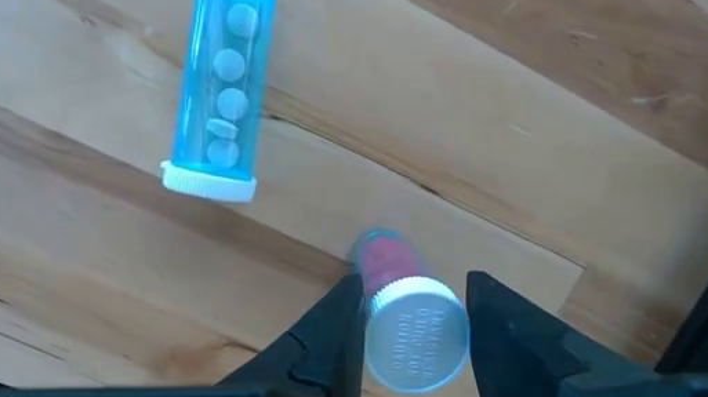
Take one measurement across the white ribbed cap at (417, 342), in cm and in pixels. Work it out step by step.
Physical span ≈ 2.6 cm
Edges: (417, 277), (417, 393)
Apparent span = 393 − 277 = 116 px
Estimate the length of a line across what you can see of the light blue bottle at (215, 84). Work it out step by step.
Physical span ≈ 2.4 cm
Edges: (184, 78), (262, 93)
Apparent span = √((262 − 184)² + (93 − 78)²) = 79 px
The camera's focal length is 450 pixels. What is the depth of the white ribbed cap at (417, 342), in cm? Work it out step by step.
Depth = focal length × physical span / apparent span = 450 × 2.6 / 116 = 10.1 cm
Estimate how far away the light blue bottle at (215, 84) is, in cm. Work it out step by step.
Depth = focal length × physical span / apparent span = 450 × 2.4 / 79 = 13.7 cm
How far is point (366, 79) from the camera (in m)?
0.149
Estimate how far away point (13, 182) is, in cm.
14.6
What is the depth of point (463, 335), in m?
0.099
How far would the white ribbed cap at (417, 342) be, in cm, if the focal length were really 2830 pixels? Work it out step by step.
Depth = focal length × physical span / apparent span = 2830 × 2.6 / 116 = 63.4 cm
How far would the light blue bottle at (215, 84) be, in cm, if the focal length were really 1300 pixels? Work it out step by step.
Depth = focal length × physical span / apparent span = 1300 × 2.4 / 79 = 39.5 cm
